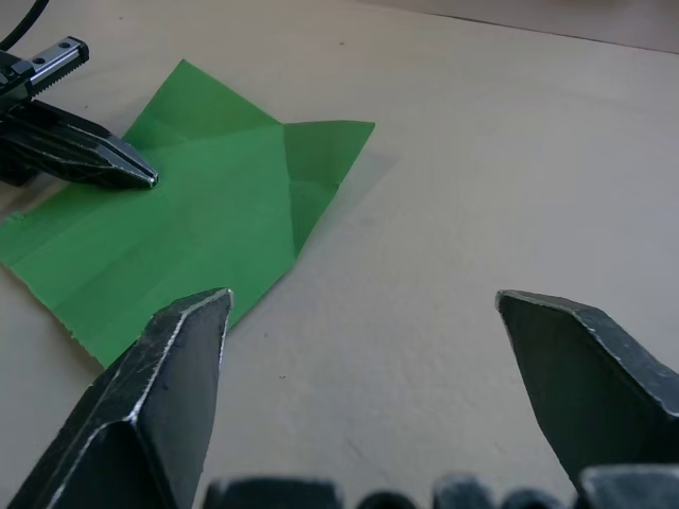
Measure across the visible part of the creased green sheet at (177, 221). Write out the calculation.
Physical size ~ 13.4 cm
Edges: (64, 324), (284, 124)
Size in pixels = sqrt((284 - 64)**2 + (324 - 124)**2) = 297 px
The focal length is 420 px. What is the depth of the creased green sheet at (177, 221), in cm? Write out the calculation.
Distance from the camera = focal length * physical size / size in pixels = 420 * 13.4 / 297 = 18.9 cm
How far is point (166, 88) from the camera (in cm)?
23.1
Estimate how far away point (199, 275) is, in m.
0.168
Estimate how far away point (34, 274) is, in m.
0.175
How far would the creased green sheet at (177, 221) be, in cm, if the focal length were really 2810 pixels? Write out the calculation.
Distance from the camera = focal length * physical size / size in pixels = 2810 * 13.4 / 297 = 126.8 cm
